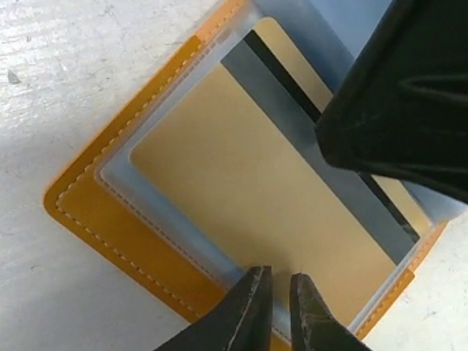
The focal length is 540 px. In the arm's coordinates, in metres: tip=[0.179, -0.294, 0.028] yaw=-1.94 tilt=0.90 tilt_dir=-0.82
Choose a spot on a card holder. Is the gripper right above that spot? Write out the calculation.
Card holder: at (208, 182)
Spot straight below the gripper: (268, 280)
Gap right in the image ≈ -0.018 m
Gap up in the image ≈ 0.028 m
Image right, in the arm's axes = (cos(yaw), sin(yaw)) = (cos(-1.94), sin(-1.94)) = (-0.361, -0.933)
Image up, in the arm's axes = (-sin(yaw), cos(yaw)) = (0.933, -0.361)
Move = gap right × image right + gap up × image up = -0.018 × (-0.361, -0.933) + 0.028 × (0.933, -0.361) = (0.033, 0.007) m
New position = tip + move = (0.179, -0.294) + (0.033, 0.007) = (0.212, -0.287) m
Distance to move = √(0.033² + 0.007²) = 0.034 m
Lined up (within 0.02 m)? 0.034 ≥ 0.02, so no
